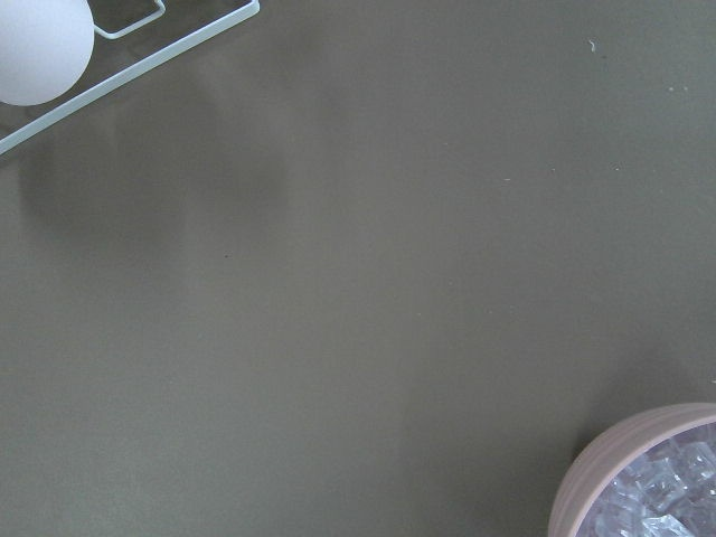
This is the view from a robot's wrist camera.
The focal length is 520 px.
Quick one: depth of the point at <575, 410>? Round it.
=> 14 inches
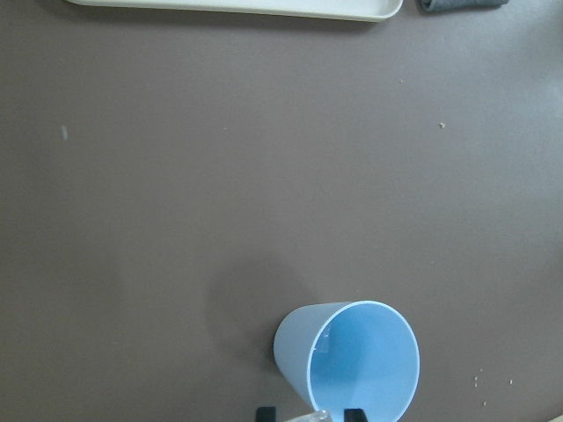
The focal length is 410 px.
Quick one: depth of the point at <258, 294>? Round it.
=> 12 inches
